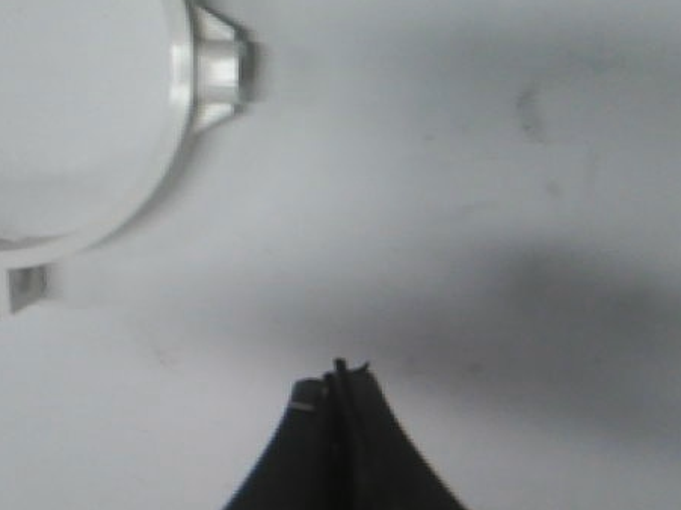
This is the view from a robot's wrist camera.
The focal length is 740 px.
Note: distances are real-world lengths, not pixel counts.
The straight-line distance between point (668, 430) and point (616, 468) is 19 millimetres.
The distance between the lens and point (592, 186) is 217 millimetres.
Point (570, 288) appears at a camera distance of 224 millimetres.
The camera's distance to point (668, 430) comes out to 231 millimetres.
The segment joining point (177, 397) and point (592, 186) has a length of 144 millimetres.
The camera sees point (415, 388) at a depth of 235 millimetres.
